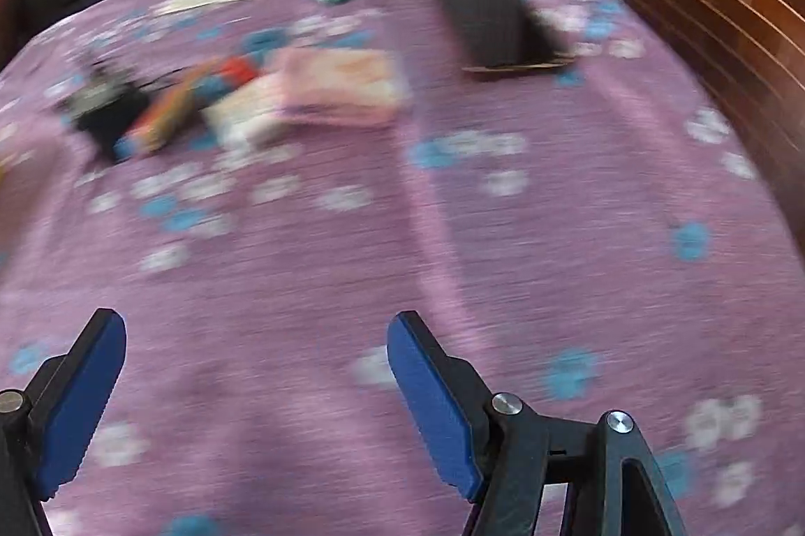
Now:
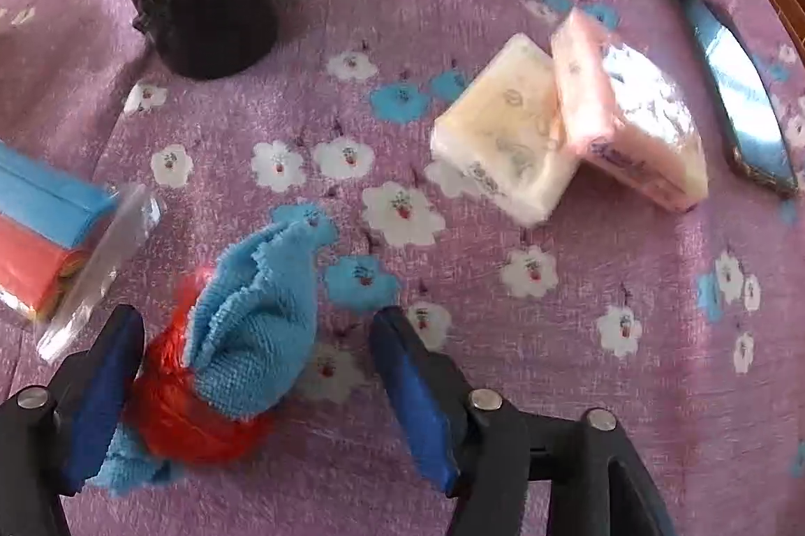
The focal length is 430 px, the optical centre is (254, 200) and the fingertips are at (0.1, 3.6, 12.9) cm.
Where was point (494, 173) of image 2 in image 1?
[245, 145]
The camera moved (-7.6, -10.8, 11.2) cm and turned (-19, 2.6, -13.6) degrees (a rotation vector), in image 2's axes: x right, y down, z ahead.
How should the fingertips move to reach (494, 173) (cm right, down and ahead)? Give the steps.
In image 1: (245, 145)
Lens distortion: too large to triangulate
Estimated depth ≈ 12.0 cm
Right of the camera ≈ 7.5 cm
Down from the camera ≈ -0.9 cm
Offset = (right, down, depth) - fingertips = (7.5, -0.9, 12.0) - (0.1, 3.6, 12.9) = (7.4, -4.5, -0.9) cm
Is that point where the fingertips would close? no
